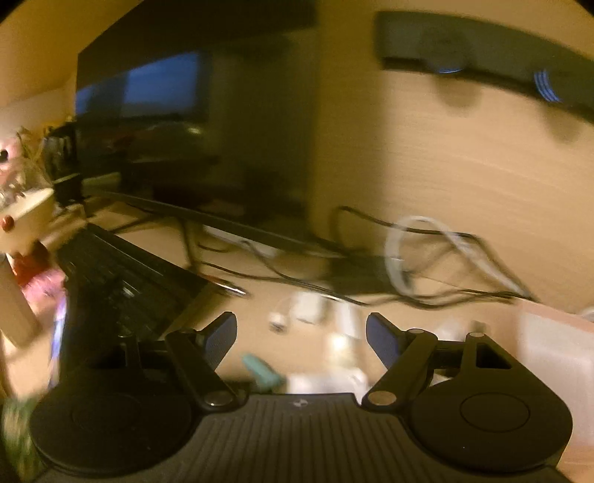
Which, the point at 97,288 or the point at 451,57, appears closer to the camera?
the point at 451,57

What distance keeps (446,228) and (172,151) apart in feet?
1.372

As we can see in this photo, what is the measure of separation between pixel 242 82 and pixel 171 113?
139 mm

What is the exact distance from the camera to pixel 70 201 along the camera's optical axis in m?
0.622

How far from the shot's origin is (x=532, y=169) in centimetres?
25.5

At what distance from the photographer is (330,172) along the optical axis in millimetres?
421

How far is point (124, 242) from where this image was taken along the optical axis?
424 millimetres

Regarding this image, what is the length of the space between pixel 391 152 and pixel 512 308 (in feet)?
0.891

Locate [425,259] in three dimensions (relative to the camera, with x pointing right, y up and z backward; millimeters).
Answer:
(194, -15, -402)

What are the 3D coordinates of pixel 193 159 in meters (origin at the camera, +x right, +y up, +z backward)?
(-0.151, 0.127, -0.353)

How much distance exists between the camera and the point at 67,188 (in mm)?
592

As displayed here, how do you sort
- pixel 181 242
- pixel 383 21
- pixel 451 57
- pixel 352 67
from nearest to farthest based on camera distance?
pixel 451 57 → pixel 383 21 → pixel 352 67 → pixel 181 242

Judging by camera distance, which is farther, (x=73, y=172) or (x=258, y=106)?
(x=73, y=172)

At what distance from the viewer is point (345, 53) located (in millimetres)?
315

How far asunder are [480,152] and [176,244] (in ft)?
1.765

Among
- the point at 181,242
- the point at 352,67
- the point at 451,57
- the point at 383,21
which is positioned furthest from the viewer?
the point at 181,242

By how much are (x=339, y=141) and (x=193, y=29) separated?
0.931 feet

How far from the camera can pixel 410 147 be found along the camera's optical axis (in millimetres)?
340

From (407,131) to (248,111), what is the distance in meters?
0.209

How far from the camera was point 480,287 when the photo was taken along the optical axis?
1.197 feet

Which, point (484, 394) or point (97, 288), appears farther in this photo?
point (97, 288)

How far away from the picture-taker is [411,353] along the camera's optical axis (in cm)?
7.6

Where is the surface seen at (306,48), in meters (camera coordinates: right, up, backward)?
(0.005, 0.214, -0.236)
